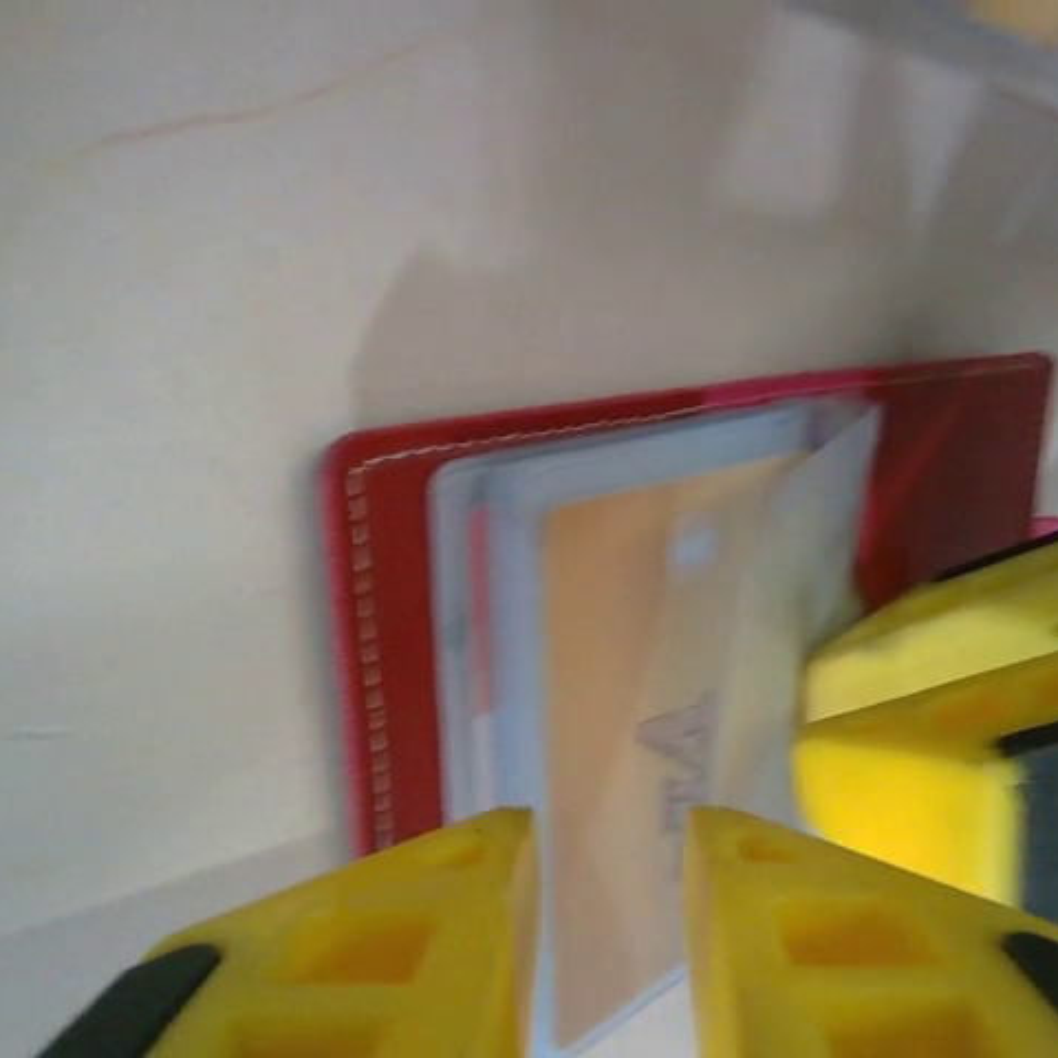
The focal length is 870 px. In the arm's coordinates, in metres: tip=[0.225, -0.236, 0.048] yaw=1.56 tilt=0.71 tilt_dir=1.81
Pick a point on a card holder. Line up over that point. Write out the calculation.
Card holder: at (386, 640)
Where the gripper would land: (472, 747)
Offset right in the image ≈ -0.010 m
Offset up in the image ≈ 0.018 m
Image right, in the arm's axes = (cos(yaw), sin(yaw)) = (cos(1.56), sin(1.56)) = (0.011, 1.000)
Image up, in the arm's axes = (-sin(yaw), cos(yaw)) = (-1.000, 0.011)
Move = offset right * image right + offset up * image up = -0.010 * (0.011, 1.000) + 0.018 * (-1.000, 0.011) = (-0.018, -0.010) m
New position = tip + move = (0.225, -0.236) + (-0.018, -0.010) = (0.207, -0.246) m
Length of the move = sqrt((-0.018)^2 + (-0.010)^2) = 0.021 m
Already lined up (within 0.02 m)? 0.021 >= 0.02, so no
